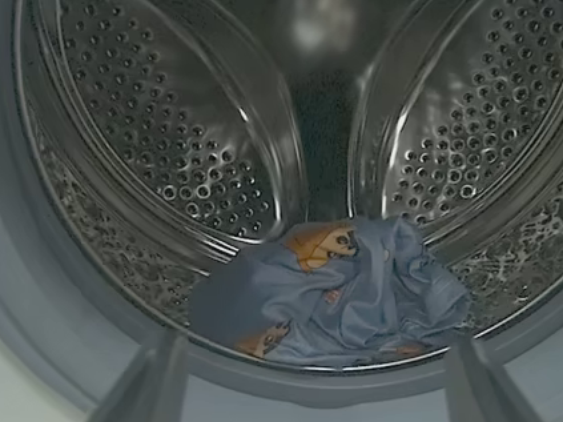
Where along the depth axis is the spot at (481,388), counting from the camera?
Looks like 8.5 cm.
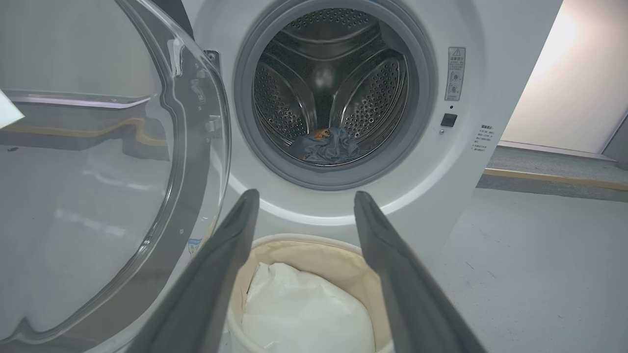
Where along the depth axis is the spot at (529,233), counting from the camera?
Looks like 93.5 cm.
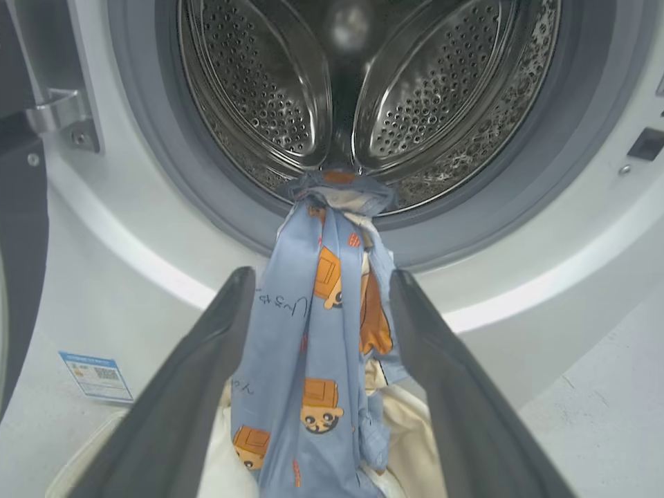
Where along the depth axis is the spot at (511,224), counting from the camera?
Looks like 28.8 cm.
